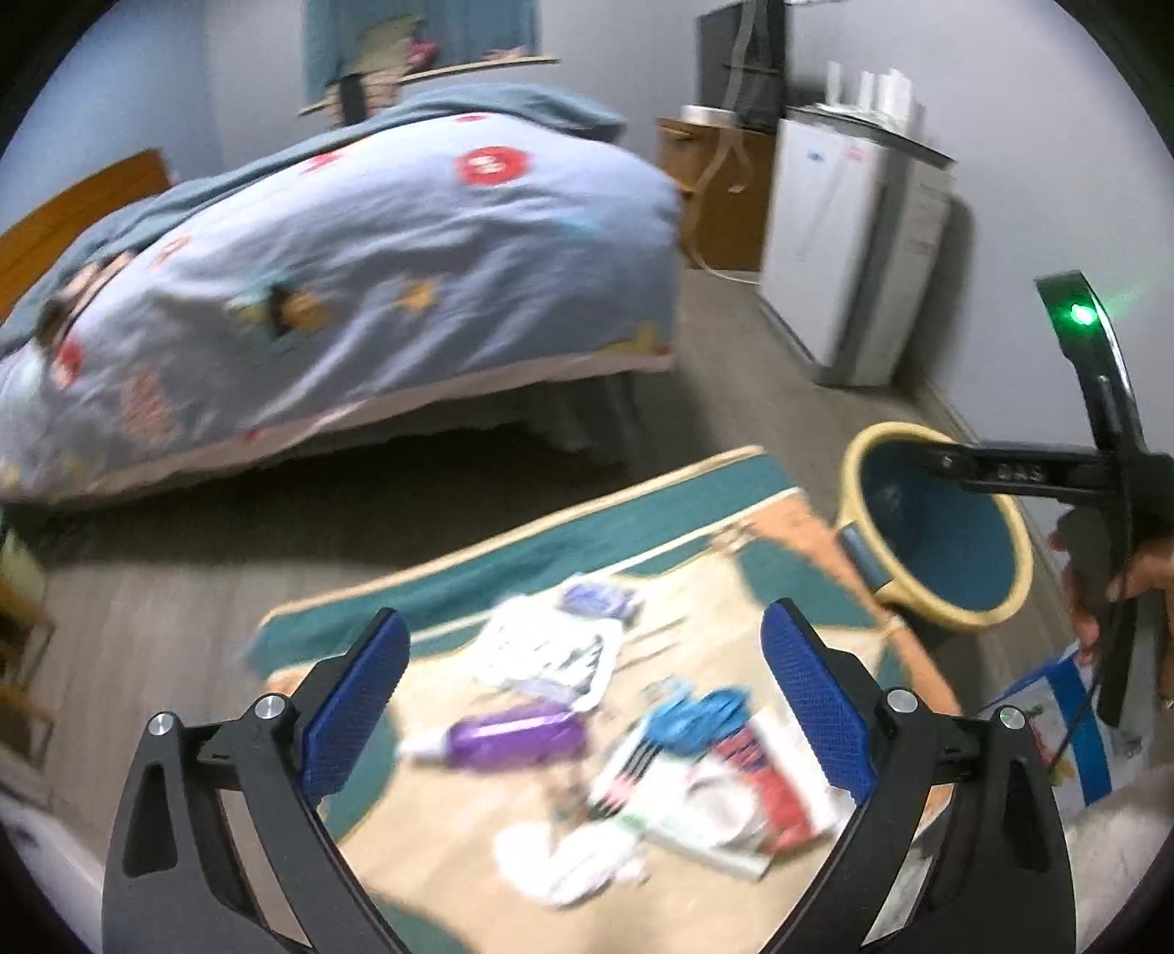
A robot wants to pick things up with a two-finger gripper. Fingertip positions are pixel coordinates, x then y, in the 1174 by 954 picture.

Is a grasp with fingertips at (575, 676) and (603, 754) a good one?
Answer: No

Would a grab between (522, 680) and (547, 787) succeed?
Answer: Yes

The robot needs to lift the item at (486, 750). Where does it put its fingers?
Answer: [[487, 705], [500, 776]]

